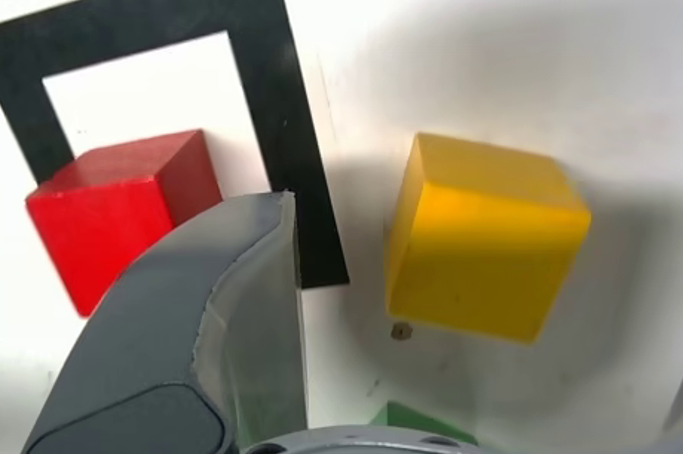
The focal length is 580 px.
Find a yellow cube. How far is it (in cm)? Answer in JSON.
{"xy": [483, 236], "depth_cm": 14.0}
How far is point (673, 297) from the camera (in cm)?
18.5
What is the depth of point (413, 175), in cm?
15.7
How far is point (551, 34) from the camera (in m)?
0.153
